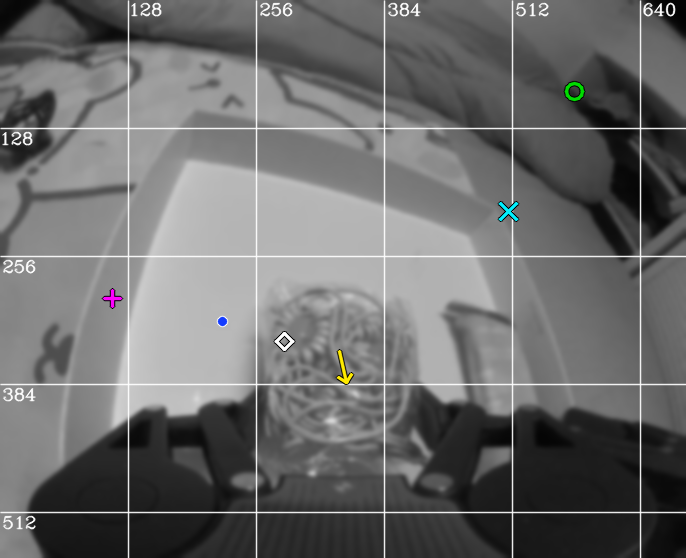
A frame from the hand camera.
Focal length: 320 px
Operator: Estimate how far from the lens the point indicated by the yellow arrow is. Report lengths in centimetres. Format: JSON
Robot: {"value_cm": 12.8}
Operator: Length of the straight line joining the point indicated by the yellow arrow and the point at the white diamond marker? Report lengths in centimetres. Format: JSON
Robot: {"value_cm": 3.2}
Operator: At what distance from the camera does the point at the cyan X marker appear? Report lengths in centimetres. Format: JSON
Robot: {"value_cm": 48.7}
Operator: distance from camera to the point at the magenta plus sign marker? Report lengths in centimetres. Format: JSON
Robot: {"value_cm": 12.7}
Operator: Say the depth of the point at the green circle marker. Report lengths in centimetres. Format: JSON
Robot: {"value_cm": 85.3}
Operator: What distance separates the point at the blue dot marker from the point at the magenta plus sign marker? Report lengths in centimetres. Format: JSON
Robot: {"value_cm": 6.7}
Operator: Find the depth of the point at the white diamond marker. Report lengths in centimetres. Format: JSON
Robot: {"value_cm": 13.6}
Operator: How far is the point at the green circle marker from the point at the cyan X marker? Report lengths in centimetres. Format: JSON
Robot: {"value_cm": 112.1}
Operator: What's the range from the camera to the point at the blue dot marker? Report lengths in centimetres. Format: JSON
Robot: {"value_cm": 17.7}
